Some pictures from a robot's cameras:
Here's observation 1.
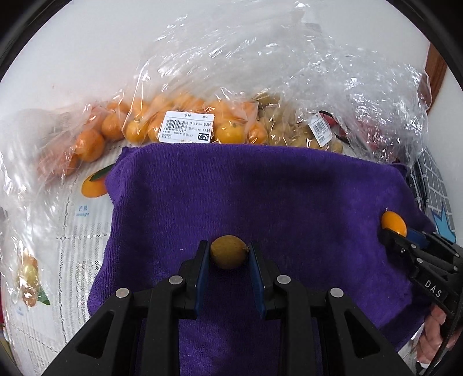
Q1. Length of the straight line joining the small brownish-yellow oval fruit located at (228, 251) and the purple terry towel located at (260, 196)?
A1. 6.2 cm

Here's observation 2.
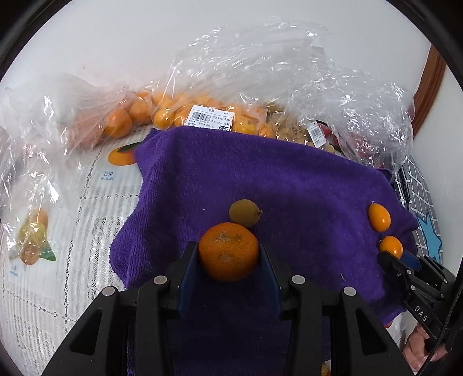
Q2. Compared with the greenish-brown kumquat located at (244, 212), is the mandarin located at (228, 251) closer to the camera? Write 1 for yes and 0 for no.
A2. 1

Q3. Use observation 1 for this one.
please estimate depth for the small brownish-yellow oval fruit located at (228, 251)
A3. 10.8 cm

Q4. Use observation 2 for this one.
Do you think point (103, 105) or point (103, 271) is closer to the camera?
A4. point (103, 271)

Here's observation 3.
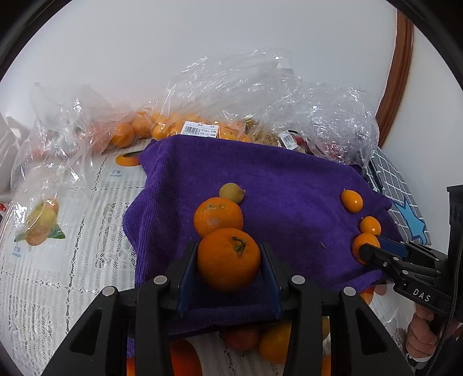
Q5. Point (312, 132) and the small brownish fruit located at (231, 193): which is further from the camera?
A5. point (312, 132)

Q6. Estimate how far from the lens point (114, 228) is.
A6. 14.2 cm

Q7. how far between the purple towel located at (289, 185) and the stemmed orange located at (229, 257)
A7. 17.5 cm

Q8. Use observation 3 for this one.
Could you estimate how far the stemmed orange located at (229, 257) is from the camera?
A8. 9.8 cm

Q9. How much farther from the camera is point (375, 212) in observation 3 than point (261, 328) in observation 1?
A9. 12.1 cm

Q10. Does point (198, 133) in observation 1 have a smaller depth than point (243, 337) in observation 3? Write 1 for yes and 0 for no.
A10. 0

